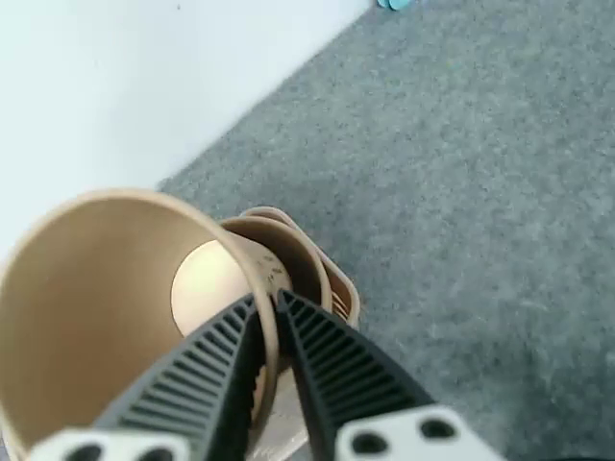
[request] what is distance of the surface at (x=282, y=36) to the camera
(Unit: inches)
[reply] 17.3 inches
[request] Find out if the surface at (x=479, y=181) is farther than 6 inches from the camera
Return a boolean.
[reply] True
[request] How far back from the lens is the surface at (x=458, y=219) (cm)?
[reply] 33.9 centimeters
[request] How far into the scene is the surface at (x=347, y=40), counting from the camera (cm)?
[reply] 44.2 centimeters
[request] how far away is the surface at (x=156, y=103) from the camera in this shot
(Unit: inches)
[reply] 16.0 inches
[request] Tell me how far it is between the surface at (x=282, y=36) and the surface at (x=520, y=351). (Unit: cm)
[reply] 35.6 centimeters
